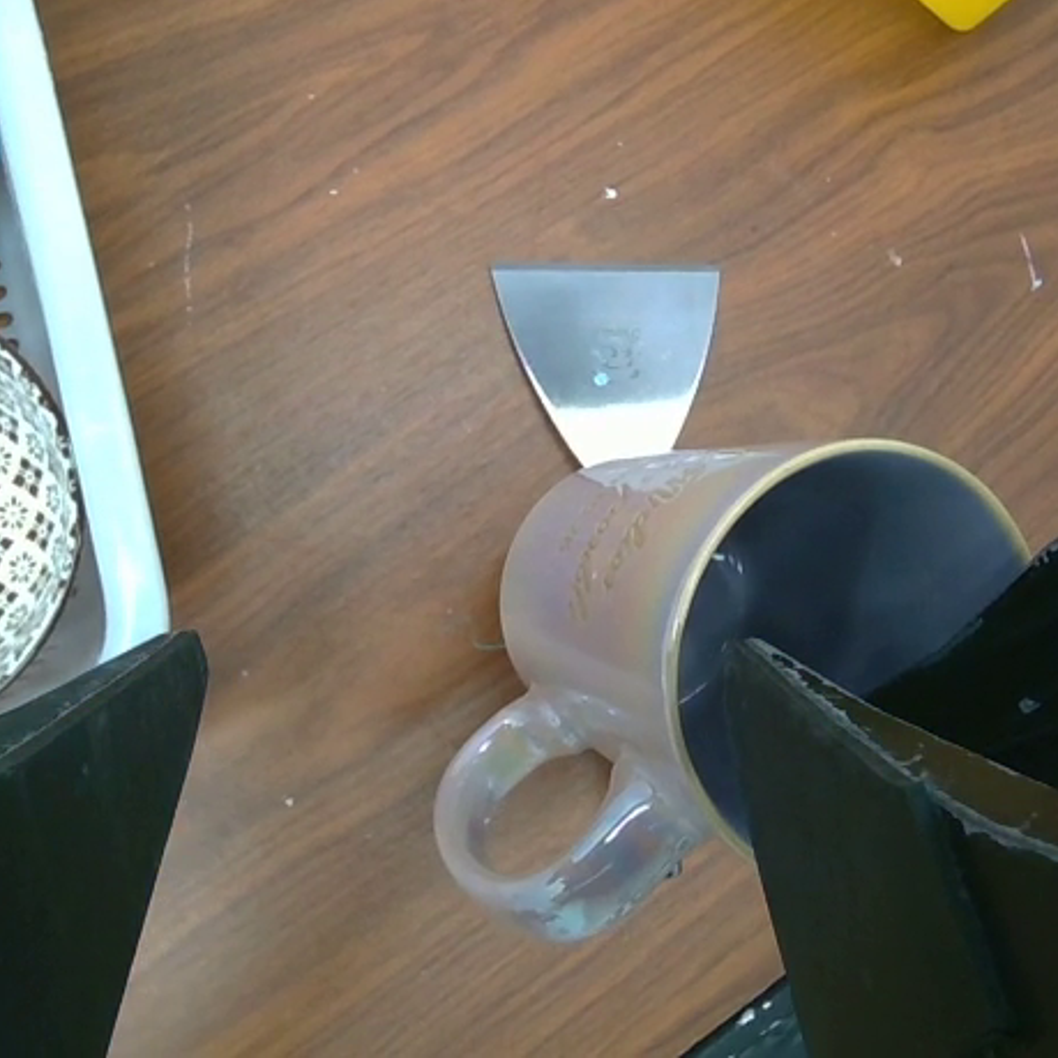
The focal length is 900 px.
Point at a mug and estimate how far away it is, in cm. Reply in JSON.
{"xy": [851, 552], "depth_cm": 21.8}
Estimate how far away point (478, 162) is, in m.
0.340
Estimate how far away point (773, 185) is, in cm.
35.8
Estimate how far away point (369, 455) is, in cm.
32.4
